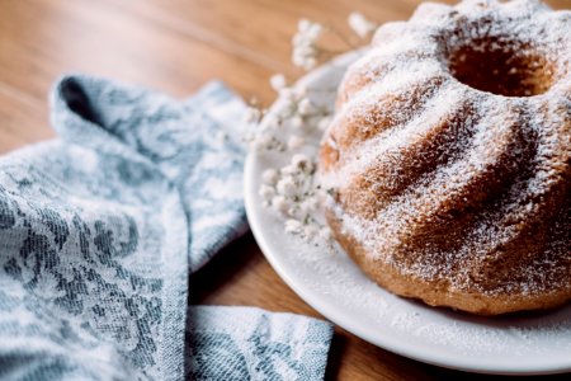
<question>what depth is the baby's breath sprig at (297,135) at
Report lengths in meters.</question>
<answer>0.650</answer>
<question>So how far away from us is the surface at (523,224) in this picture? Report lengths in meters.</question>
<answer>0.524</answer>
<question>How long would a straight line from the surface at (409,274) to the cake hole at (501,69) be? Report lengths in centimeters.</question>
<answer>13.4</answer>
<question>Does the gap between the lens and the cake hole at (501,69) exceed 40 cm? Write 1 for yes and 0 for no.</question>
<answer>1</answer>
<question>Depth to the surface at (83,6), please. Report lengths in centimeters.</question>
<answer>81.0</answer>
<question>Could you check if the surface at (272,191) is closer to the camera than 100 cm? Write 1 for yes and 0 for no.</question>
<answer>1</answer>
